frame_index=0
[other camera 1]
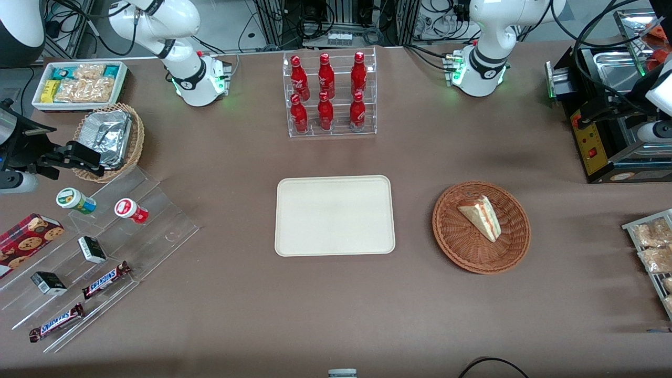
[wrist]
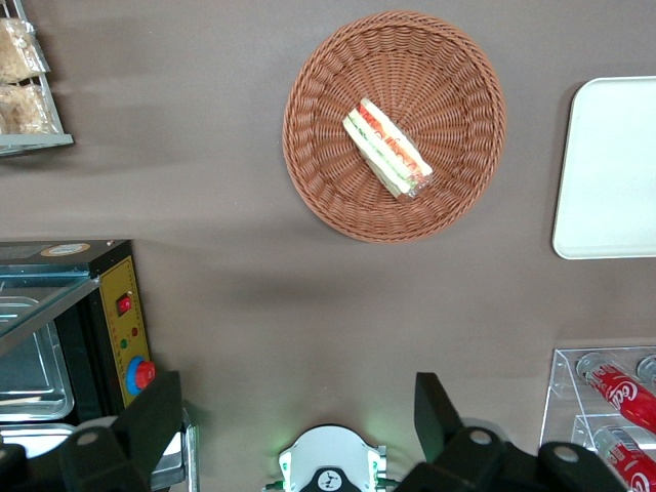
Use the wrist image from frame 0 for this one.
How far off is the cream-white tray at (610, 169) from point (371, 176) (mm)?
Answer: 357 mm.
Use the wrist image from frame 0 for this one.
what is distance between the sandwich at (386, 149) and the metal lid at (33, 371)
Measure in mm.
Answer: 575 mm.
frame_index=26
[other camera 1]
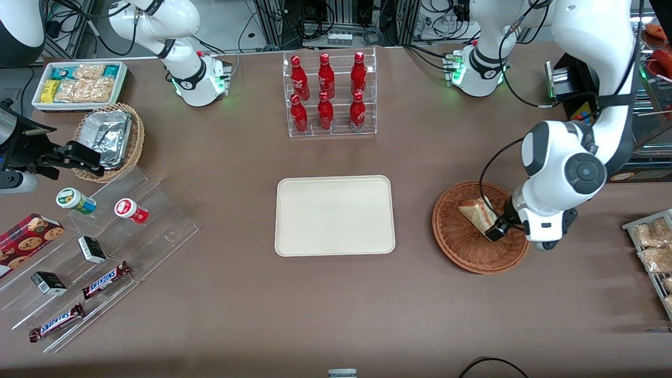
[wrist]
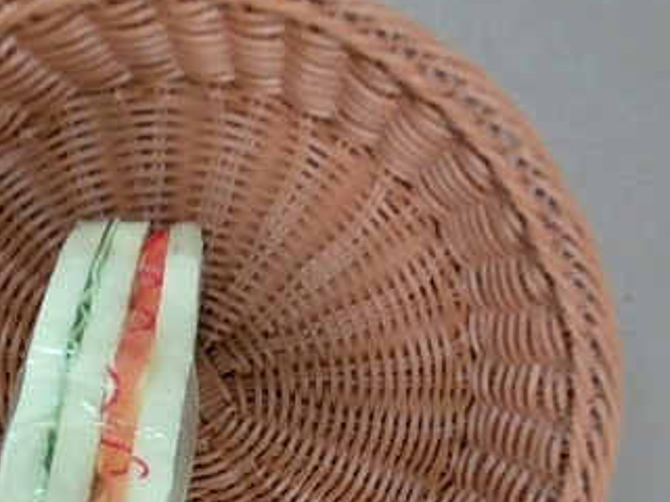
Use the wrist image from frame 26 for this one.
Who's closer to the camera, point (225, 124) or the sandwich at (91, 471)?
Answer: The sandwich at (91, 471).
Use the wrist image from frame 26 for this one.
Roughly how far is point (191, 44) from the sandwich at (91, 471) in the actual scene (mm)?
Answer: 139 mm.
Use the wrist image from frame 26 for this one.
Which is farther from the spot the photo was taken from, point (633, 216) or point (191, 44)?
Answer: Point (633, 216).
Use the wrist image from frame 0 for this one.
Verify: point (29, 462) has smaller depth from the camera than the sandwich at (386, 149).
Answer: Yes.
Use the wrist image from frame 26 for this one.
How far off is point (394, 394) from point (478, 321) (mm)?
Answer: 41 mm.
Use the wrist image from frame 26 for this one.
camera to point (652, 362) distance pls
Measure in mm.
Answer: 325 mm.
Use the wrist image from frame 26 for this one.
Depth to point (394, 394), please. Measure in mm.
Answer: 304 mm.
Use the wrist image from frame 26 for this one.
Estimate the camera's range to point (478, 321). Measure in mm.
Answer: 303 mm.
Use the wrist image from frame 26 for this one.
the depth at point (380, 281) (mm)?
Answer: 298 mm.
